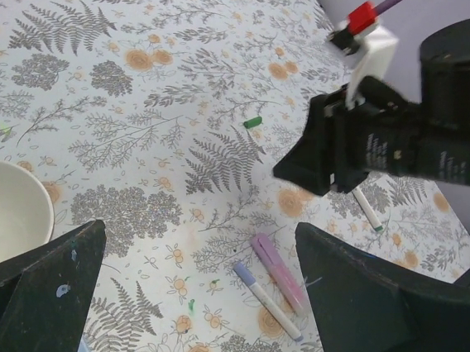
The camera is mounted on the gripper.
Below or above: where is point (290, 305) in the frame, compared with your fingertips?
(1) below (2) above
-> (1)
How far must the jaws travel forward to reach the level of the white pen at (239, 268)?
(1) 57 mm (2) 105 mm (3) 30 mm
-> (2)
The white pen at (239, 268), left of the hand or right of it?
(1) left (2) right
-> (2)
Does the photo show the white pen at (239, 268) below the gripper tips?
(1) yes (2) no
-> (1)
